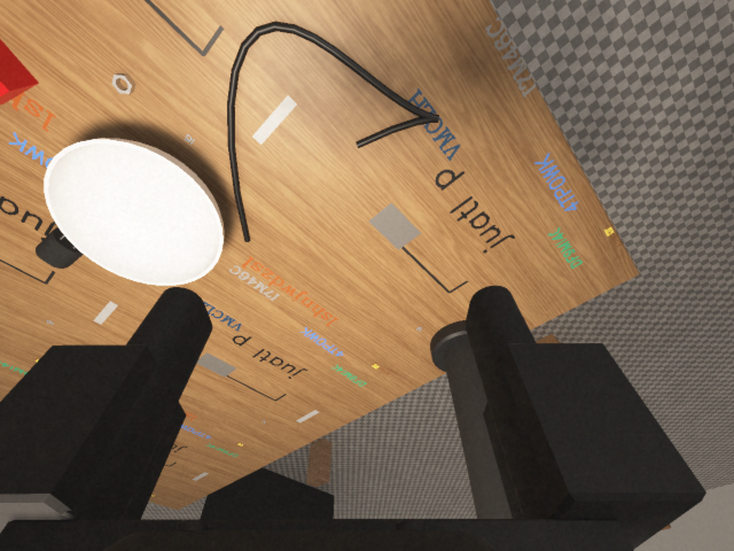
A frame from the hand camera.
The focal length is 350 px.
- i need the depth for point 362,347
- 48 centimetres
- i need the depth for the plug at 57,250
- 34 centimetres
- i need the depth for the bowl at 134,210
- 34 centimetres
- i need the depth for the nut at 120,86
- 28 centimetres
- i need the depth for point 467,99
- 29 centimetres
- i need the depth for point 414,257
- 39 centimetres
